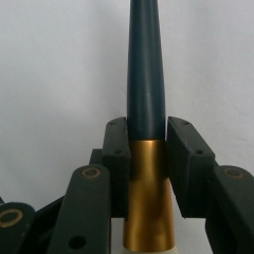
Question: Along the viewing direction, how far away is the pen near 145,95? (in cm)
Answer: about 9.9 cm

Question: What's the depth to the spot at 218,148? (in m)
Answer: about 0.150 m

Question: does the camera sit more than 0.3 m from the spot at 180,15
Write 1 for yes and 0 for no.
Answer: 0

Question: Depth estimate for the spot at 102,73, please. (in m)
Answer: about 0.162 m

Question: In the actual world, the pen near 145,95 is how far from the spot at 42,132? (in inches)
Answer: about 3.6 in

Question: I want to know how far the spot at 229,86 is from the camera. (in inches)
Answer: about 6.0 in

